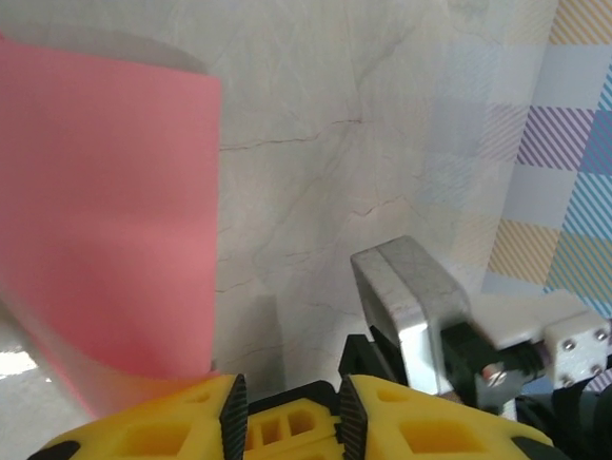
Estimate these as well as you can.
The distance from the camera to point (48, 287) exceeds that to point (368, 417) by 2.4 cm.
The distance from the camera to point (220, 195) is 13.6 cm.
Depth-wise, point (465, 202) exceeds point (445, 437) by 33.6 cm.
The distance from the camera to point (154, 4) is 10.1 cm.
Point (210, 68) lies at roughly 12.0 cm from the camera.
